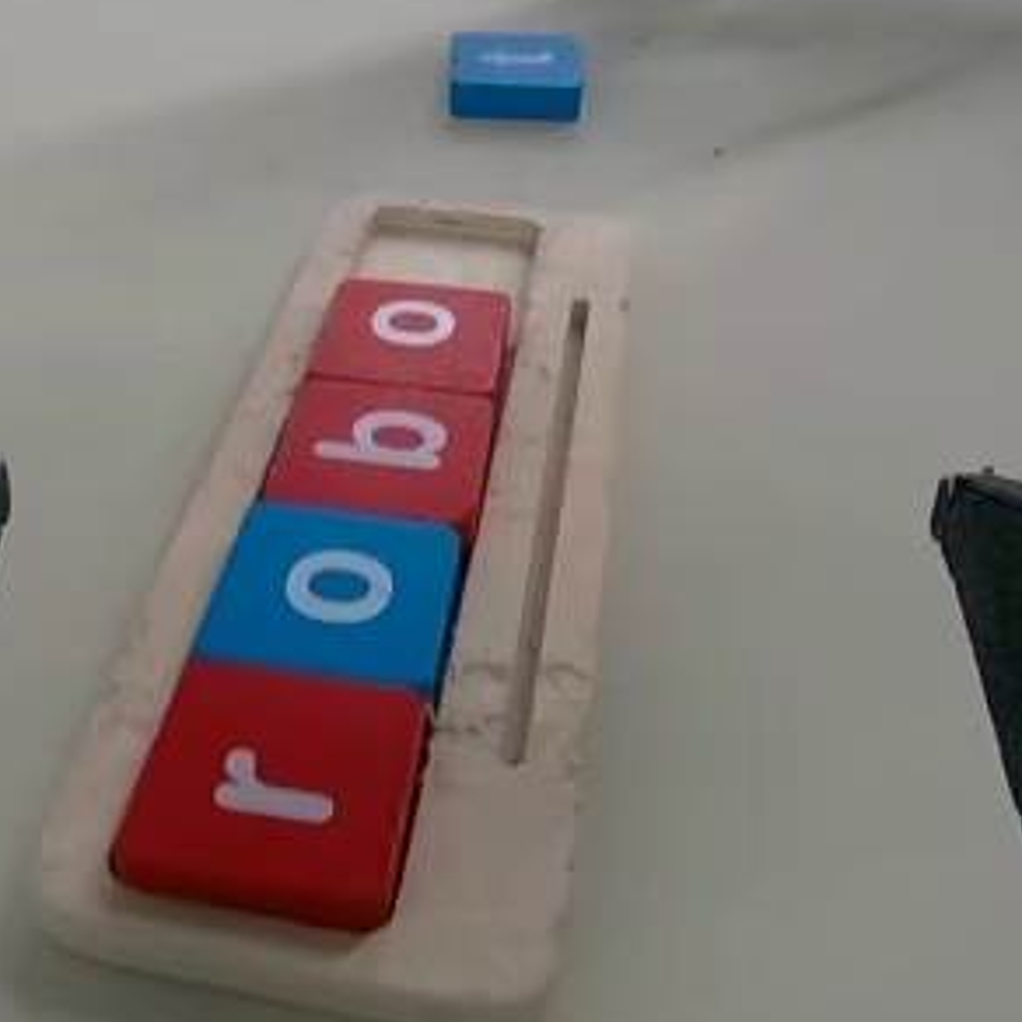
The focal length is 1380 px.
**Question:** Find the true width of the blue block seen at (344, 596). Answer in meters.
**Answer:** 0.029 m

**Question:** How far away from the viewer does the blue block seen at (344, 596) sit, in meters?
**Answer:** 0.172 m

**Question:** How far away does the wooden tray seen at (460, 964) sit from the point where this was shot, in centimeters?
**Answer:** 13.8 cm

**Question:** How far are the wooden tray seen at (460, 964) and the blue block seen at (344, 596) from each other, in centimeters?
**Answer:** 4.9 cm

